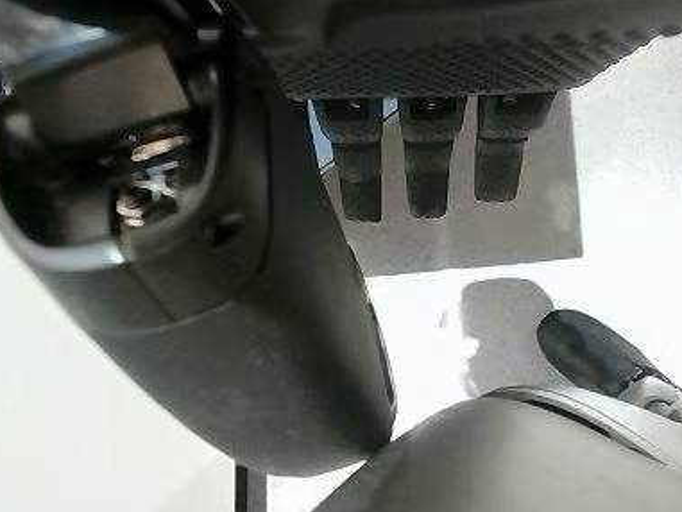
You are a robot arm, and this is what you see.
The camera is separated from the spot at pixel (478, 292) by 0.617 m.
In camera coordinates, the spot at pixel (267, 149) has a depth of 0.056 m.
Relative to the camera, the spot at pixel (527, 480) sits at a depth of 0.079 m.
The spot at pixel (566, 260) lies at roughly 0.586 m from the camera.
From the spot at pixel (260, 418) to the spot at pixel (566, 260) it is 0.577 m.
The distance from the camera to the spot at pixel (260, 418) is 0.072 m.
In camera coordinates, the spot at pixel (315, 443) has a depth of 0.080 m.
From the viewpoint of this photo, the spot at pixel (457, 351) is 0.613 m away.
